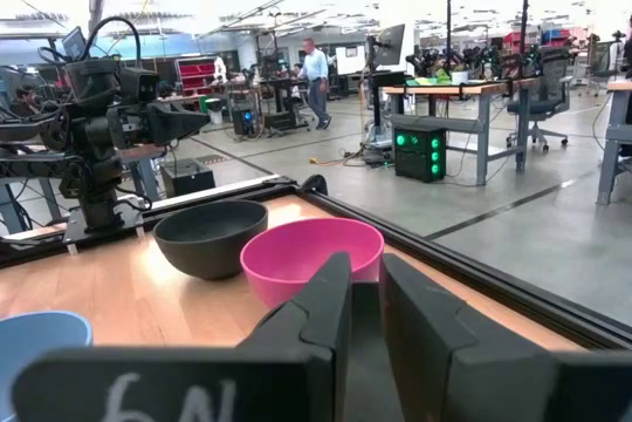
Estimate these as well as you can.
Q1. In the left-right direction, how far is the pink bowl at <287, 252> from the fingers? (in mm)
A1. left 59mm

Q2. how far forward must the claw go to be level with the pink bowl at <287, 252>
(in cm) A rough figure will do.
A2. 31cm

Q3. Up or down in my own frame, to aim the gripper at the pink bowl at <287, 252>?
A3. down

